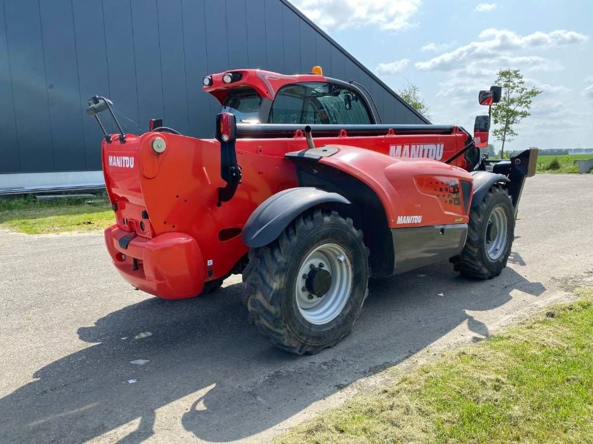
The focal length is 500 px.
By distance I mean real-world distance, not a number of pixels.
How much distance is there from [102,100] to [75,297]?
2.29m

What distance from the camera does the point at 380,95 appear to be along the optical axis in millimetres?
17859

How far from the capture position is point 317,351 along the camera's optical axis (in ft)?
11.7

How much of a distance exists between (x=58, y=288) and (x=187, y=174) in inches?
109

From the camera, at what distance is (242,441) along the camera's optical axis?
2549mm

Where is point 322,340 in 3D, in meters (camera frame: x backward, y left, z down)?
(-3.54, -0.19, 0.85)

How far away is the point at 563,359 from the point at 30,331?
13.3 feet

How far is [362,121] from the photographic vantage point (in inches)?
217

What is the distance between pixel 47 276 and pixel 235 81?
320 cm

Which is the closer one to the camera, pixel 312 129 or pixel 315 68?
pixel 312 129

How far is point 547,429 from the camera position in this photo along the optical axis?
254 cm

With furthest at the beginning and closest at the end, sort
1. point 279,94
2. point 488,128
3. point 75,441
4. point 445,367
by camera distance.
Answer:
point 488,128, point 279,94, point 445,367, point 75,441

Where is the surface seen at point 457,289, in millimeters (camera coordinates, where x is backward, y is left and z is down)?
(-4988, -1623, 685)

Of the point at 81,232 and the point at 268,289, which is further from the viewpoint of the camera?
the point at 81,232

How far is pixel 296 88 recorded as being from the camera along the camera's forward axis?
5016 millimetres

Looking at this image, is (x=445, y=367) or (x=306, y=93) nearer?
(x=445, y=367)

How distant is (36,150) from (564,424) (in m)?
14.1

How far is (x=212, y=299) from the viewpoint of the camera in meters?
4.86

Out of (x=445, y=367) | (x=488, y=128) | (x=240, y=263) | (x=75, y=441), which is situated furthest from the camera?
(x=488, y=128)

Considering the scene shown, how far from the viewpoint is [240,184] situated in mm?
3750

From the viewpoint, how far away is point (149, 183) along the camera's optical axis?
3318mm

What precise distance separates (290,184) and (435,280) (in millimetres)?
2150

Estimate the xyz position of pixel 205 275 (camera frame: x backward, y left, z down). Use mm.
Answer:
(-3605, 664, 390)
